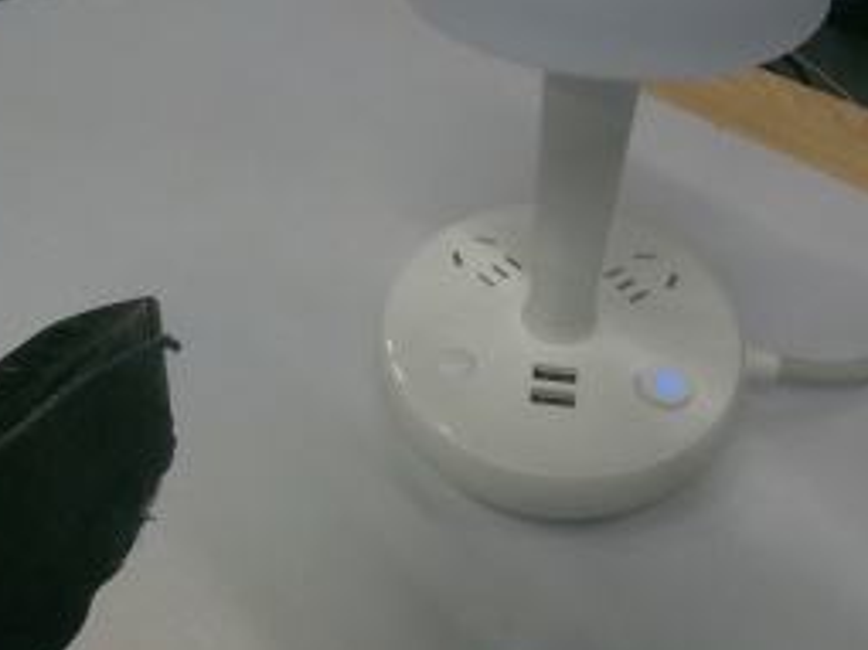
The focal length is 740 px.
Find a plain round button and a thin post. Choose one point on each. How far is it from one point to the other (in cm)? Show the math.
Plain round button: pixel (457, 362), depth ~ 22.6 cm
Thin post: pixel (576, 202), depth ~ 19.3 cm
Gap across the image ~ 5.5 cm
Depth gap = 22.6 - 19.3 = 3.3 cm
Distance = sqrt(gap across the image**2 + depth gap**2) = sqrt(5.5**2 + 3.3**2) = 6.4 cm
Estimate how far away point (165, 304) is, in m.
0.281
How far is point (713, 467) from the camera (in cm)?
23.3
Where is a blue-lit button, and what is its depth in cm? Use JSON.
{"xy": [662, 386], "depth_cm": 21.7}
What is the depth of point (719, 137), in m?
0.350
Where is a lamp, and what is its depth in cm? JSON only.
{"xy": [559, 277], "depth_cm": 21.2}
